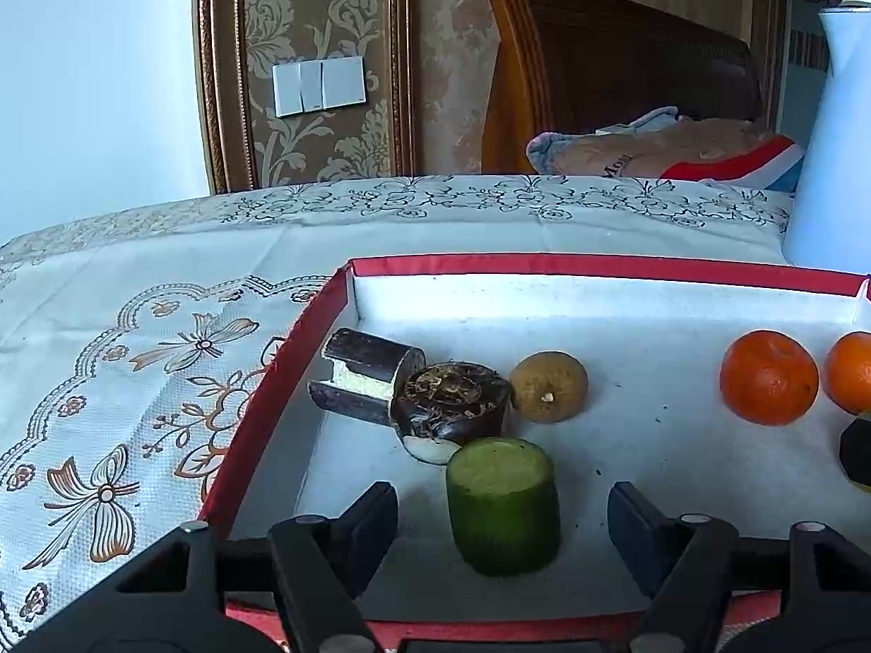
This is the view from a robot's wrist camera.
Tap the orange @ (769,378) on its side nearest the green fruit @ (502,496). Does it scoot right or left as the camera sees it?
right

Cropping away the upper part of the picture bit by bit, which of the orange @ (769,378) or the green fruit @ (502,496) is the last to remain?
the green fruit

Turn the image upside down: which of the orange @ (769,378) or the green fruit @ (502,496) would now appear lower?
the orange

Which direction, right or left as seen in the image, should the orange @ (769,378) be nudged to get it farther from the green fruit @ (502,496)?
right

